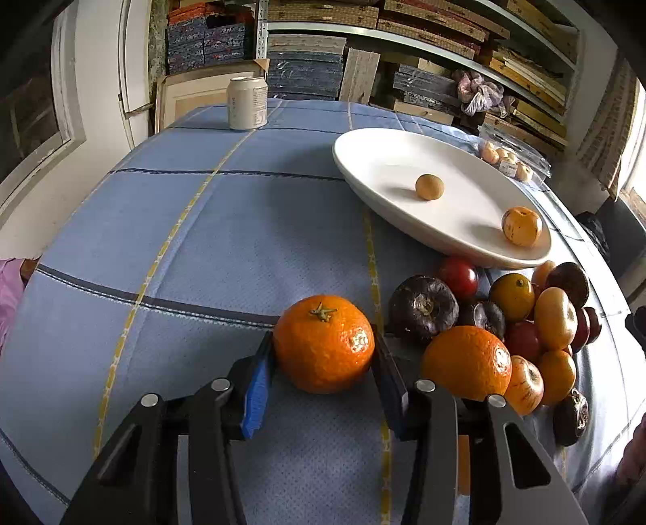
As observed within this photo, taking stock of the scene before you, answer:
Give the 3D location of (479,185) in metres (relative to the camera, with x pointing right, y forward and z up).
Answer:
(0.215, 0.280, 0.123)

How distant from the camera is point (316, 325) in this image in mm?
103

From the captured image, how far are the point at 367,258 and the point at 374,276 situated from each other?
0.017 meters

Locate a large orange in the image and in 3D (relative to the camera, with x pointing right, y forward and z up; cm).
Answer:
(323, 343), at (-0.1, 9.9, -2.8)

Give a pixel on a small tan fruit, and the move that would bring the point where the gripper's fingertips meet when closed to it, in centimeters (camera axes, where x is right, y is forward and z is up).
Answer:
[430,186], offset (10.1, 8.0, 11.9)

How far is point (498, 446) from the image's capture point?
0.145 ft

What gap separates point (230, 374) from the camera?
8.5 cm

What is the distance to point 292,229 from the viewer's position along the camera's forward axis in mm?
189

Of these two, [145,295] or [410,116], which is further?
[410,116]

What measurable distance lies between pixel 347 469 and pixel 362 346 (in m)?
0.062

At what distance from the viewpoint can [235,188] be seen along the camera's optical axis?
22.0 centimetres

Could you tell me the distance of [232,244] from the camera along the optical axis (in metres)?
0.173

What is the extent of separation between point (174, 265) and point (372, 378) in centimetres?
14.9

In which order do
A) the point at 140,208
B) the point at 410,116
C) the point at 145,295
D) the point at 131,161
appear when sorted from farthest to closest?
the point at 410,116 > the point at 131,161 > the point at 140,208 > the point at 145,295

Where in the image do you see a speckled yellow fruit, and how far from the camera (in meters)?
[521,225], 0.176 meters

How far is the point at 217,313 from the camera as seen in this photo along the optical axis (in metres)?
0.137

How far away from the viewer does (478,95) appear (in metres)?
0.834

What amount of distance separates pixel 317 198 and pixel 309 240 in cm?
5.7

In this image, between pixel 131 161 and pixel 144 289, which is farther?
pixel 131 161

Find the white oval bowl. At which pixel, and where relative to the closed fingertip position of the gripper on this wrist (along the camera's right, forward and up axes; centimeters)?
(375,161), offset (5.9, 13.3, 16.7)

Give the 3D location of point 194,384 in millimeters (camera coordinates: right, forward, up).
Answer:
(-68, 108, -57)
